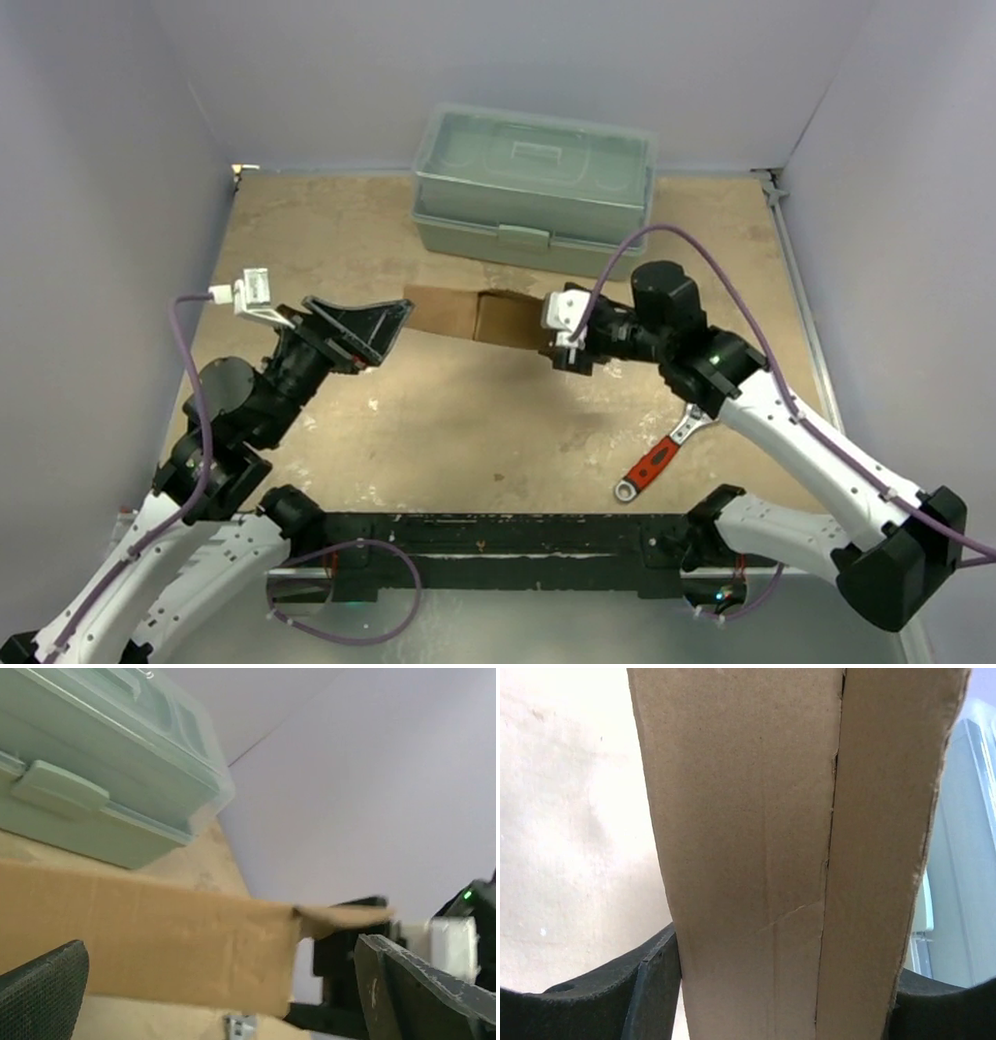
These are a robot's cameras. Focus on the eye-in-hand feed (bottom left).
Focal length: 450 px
Prompt: How far does the box at x=118, y=934 lie from the point of view of this shot, in cm?
Response: 22.9

Prompt: does point x=195, y=703 sit closer to the lens than point x=57, y=719 does
Response: no

Prompt: Distance from camera: which is greater, point x=331, y=965 or point x=482, y=681?
Response: point x=482, y=681

Prompt: Which is farther out, point x=65, y=768 or point x=400, y=853?
Response: point x=400, y=853

Prompt: Estimate depth: point x=42, y=716. [cm]
Response: 43.0

